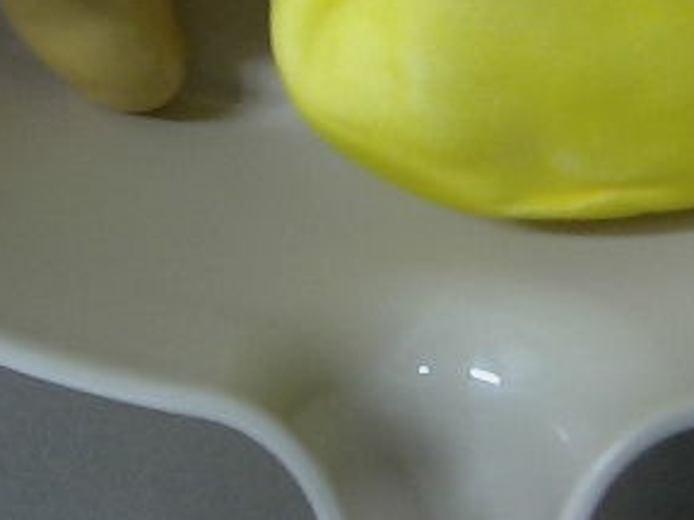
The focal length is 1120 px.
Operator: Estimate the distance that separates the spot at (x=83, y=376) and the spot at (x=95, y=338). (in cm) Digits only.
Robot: 0.5
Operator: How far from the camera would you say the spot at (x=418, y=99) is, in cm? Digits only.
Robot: 13.2
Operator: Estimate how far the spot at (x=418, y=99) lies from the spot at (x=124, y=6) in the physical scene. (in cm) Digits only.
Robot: 4.4
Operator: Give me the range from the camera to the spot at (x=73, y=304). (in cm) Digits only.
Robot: 13.8
